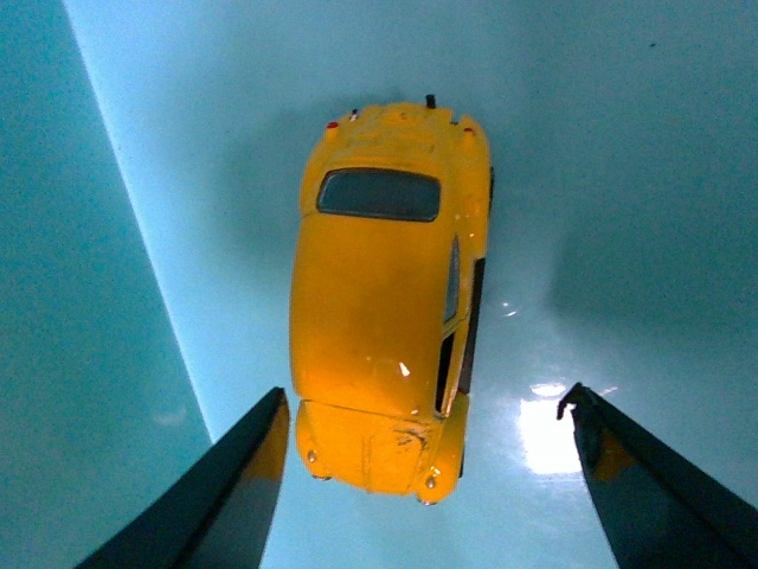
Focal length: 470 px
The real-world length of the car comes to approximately 9.1 centimetres.
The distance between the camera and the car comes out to 9.2 centimetres.
